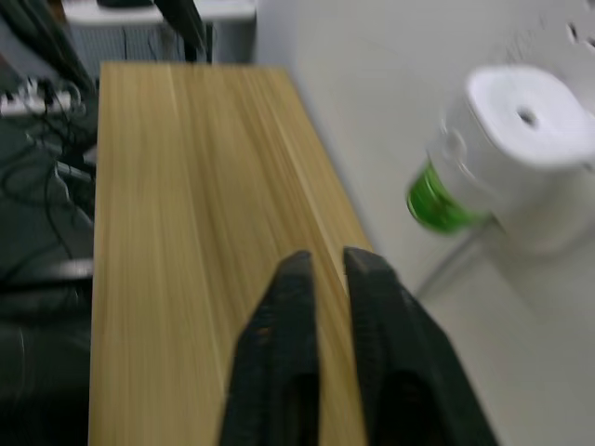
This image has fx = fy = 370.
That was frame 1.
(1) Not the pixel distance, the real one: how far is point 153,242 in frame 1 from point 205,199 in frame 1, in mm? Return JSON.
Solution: {"result_mm": 78}
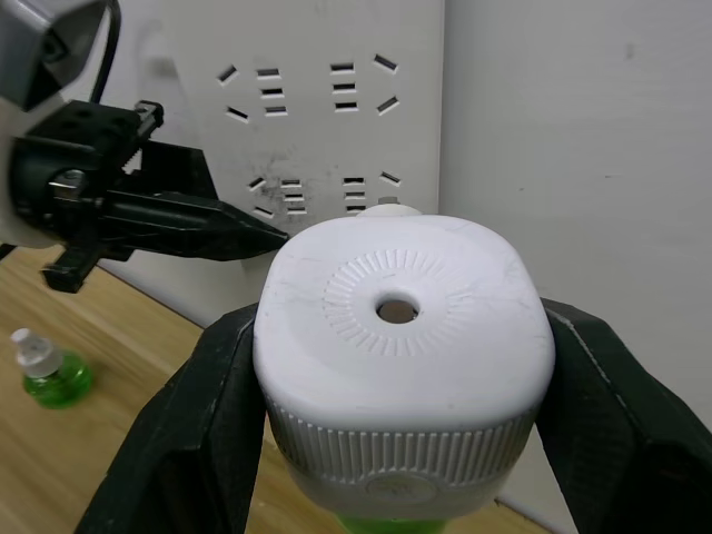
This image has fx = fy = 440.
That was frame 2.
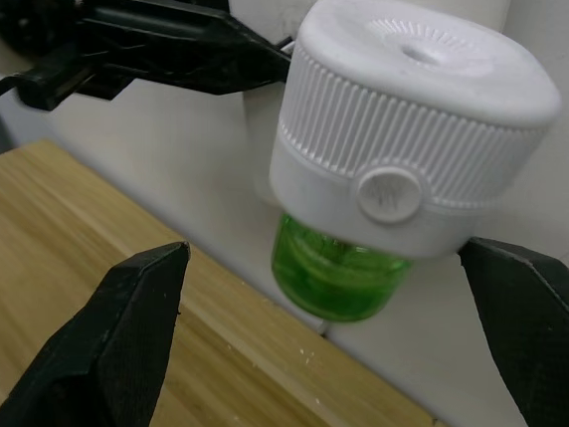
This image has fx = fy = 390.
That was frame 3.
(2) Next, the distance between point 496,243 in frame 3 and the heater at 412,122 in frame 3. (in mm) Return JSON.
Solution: {"result_mm": 40}
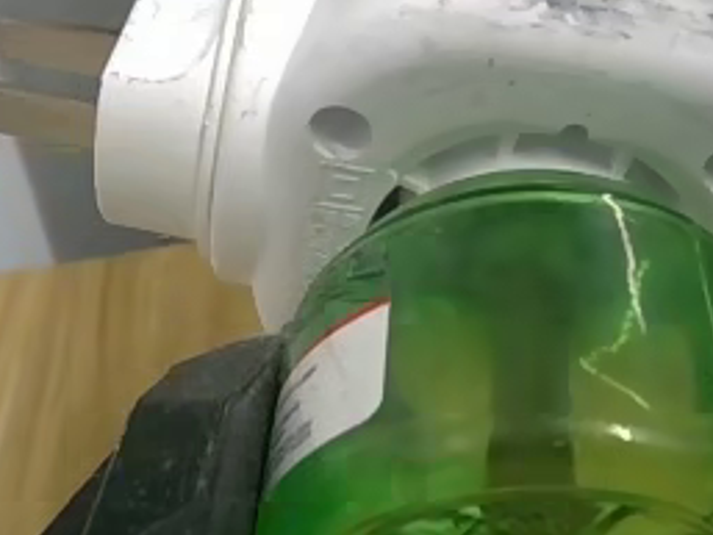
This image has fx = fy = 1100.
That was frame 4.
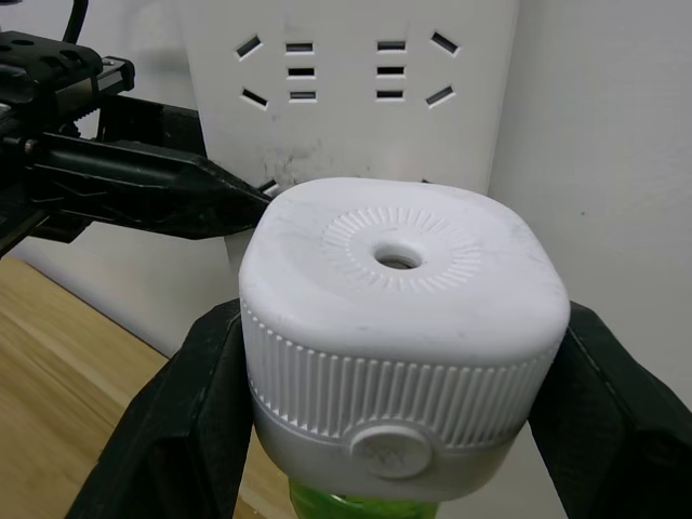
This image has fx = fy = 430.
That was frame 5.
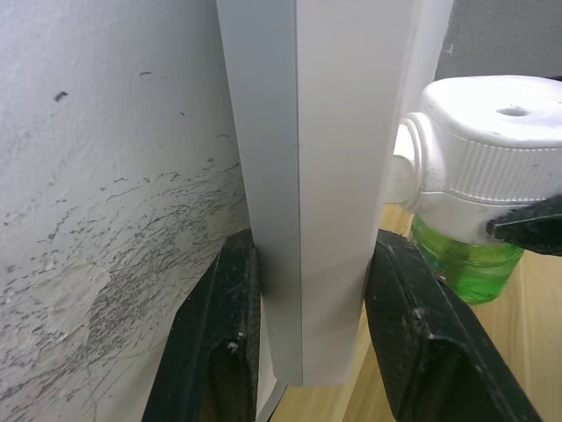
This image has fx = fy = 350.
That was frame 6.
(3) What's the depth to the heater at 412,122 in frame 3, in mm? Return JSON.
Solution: {"result_mm": 71}
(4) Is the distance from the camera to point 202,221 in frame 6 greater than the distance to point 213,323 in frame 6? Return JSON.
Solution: {"result": true}
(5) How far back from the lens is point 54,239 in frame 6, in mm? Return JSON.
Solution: {"result_mm": 68}
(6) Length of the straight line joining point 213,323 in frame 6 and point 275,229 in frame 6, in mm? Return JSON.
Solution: {"result_mm": 23}
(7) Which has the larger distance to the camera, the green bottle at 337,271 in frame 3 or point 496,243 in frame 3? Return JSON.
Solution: {"result": "green bottle at 337,271 in frame 3"}
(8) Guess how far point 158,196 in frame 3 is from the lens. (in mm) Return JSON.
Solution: {"result_mm": 429}
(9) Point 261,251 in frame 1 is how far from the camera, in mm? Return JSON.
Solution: {"result_mm": 373}
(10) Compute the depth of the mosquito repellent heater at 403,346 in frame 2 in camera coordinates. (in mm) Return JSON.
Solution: {"result_mm": 73}
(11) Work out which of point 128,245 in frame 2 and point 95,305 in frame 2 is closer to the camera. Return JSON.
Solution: {"result": "point 128,245 in frame 2"}
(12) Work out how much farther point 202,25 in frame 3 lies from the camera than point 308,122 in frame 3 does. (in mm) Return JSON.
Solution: {"result_mm": 49}
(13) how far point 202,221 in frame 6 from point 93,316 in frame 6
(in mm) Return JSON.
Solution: {"result_mm": 38}
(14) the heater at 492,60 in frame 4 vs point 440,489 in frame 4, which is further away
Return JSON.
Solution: {"result": "heater at 492,60 in frame 4"}
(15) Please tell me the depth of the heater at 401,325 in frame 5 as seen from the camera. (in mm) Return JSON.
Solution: {"result_mm": 61}
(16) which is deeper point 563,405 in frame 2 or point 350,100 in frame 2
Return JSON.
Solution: {"result": "point 350,100 in frame 2"}
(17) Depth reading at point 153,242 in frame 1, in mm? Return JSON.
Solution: {"result_mm": 349}
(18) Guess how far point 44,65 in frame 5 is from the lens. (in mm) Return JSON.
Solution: {"result_mm": 123}
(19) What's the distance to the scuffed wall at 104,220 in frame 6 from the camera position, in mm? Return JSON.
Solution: {"result_mm": 76}
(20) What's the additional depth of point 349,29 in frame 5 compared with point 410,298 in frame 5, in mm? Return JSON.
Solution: {"result_mm": 37}
